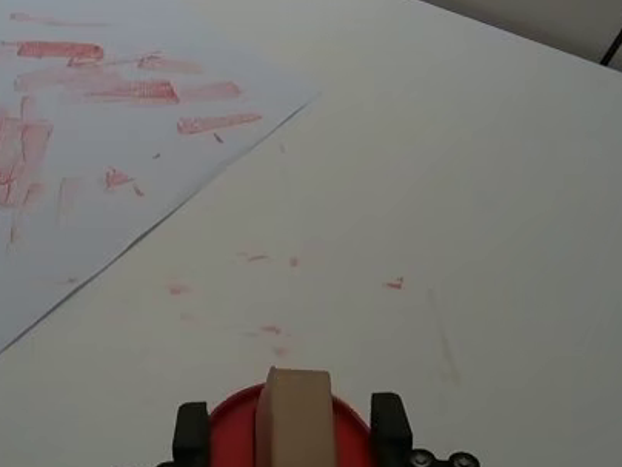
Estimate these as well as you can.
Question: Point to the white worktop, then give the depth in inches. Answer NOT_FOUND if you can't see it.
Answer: (584,202), 12.1 inches

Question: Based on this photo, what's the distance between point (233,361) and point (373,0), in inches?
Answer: 10.0 inches

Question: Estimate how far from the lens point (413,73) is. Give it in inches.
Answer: 13.6 inches

